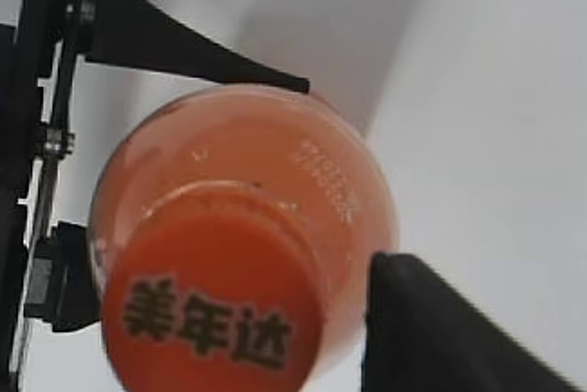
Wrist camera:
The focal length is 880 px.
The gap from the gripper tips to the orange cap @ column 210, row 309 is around 0.011 m.
